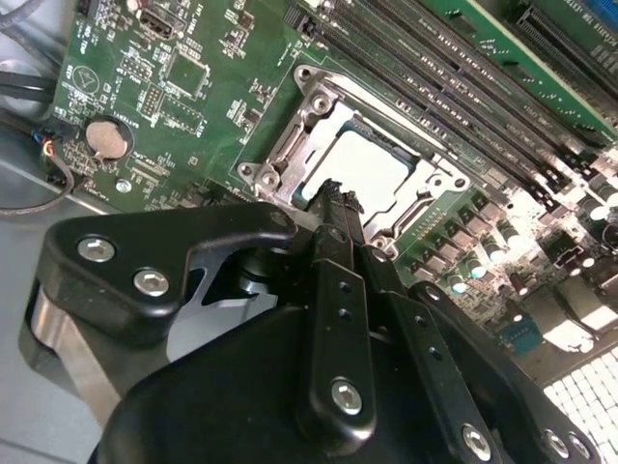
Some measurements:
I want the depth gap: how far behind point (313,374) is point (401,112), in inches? 4
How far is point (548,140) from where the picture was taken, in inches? 7
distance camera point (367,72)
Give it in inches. 7
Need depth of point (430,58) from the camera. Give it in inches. 6
